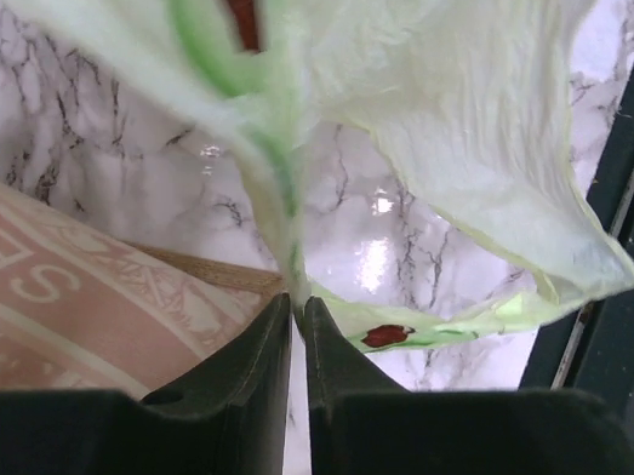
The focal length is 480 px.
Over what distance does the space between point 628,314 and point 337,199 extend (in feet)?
0.69

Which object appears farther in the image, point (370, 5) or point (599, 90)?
point (599, 90)

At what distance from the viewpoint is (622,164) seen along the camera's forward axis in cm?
28.8

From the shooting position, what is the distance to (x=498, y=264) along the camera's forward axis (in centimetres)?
29.1

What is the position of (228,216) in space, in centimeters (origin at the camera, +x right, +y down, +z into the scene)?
(-5.0, -1.2, 26.7)

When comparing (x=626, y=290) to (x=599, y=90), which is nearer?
(x=599, y=90)

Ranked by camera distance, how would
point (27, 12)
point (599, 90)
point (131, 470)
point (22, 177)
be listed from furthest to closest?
point (599, 90) > point (22, 177) > point (27, 12) > point (131, 470)

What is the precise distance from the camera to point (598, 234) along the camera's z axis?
0.29 meters

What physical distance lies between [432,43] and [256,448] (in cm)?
22.6

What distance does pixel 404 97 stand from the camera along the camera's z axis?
258 mm

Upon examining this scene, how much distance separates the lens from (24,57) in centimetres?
23.8

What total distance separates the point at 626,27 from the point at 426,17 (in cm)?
11.9

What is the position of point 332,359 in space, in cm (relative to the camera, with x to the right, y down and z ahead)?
(0.3, 2.4, 9.2)

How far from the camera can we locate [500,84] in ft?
0.84

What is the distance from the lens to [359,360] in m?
0.09

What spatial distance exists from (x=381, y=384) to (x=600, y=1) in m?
0.28

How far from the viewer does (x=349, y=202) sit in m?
0.27
